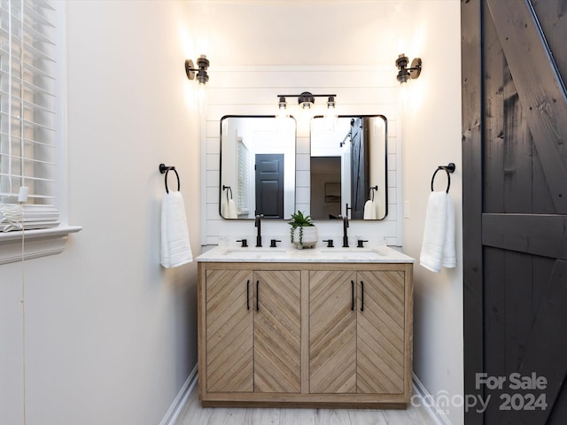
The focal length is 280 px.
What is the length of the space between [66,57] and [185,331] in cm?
168

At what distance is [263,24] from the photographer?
2066mm

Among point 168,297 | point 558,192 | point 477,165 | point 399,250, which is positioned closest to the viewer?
point 558,192

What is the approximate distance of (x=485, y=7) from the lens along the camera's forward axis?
1121mm

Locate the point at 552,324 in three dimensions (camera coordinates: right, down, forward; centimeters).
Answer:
(84, 35, 86)

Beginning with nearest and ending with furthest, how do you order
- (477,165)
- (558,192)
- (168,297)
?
(558,192) < (477,165) < (168,297)

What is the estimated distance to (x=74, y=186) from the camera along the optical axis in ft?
3.03

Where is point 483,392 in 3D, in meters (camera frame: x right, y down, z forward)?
(0.83, 0.75, 1.15)

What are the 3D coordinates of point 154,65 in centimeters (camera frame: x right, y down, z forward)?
(-69, -78, 147)

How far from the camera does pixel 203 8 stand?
77.6 inches

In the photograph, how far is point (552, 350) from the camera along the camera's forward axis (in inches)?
33.8

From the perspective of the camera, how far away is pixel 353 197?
2.30m

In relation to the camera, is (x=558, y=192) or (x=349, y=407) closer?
(x=558, y=192)

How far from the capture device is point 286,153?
2299mm

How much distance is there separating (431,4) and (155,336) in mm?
2550

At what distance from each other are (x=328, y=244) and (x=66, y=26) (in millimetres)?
1945

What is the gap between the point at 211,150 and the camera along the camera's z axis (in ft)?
7.59

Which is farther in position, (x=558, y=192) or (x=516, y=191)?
(x=516, y=191)

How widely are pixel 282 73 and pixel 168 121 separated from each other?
111 centimetres

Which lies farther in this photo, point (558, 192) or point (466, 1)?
point (466, 1)

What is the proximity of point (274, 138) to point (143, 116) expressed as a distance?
112 cm

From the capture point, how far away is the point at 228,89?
2.30 m

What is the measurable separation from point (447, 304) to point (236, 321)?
1256 millimetres
